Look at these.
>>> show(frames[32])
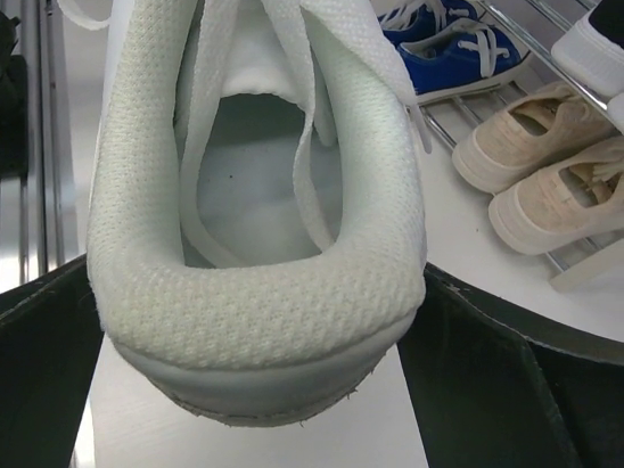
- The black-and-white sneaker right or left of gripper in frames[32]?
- Right.
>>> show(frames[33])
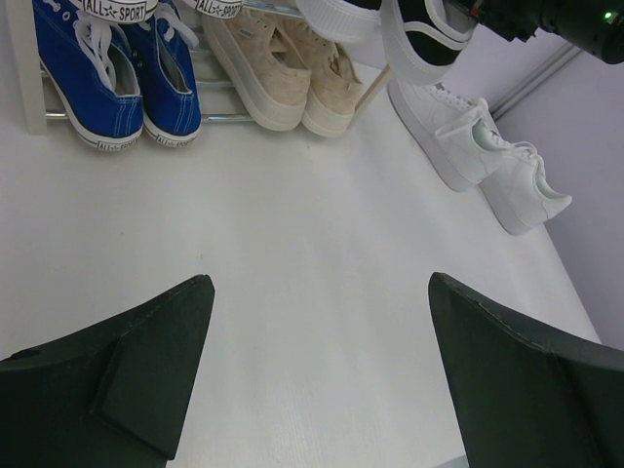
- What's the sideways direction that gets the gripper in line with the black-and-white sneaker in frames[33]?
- Right.
